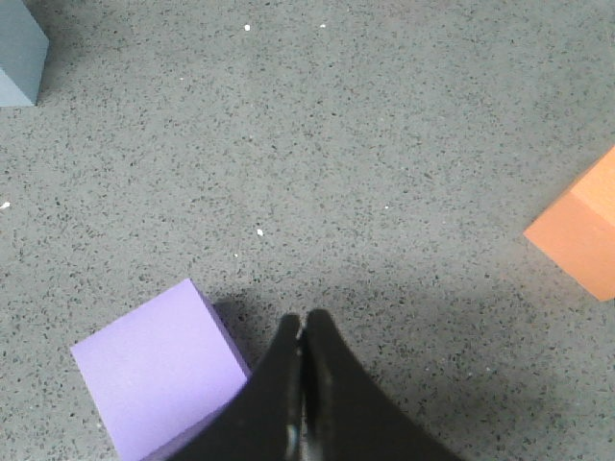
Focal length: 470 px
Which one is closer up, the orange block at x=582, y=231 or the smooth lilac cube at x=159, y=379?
The smooth lilac cube.

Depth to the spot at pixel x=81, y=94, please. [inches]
13.5 in.

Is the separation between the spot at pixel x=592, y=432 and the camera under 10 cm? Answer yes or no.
No.

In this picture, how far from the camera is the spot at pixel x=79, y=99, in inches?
13.4 in.

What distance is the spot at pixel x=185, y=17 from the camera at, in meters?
0.370 m.

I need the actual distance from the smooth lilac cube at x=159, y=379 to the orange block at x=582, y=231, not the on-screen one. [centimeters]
22.7 cm.

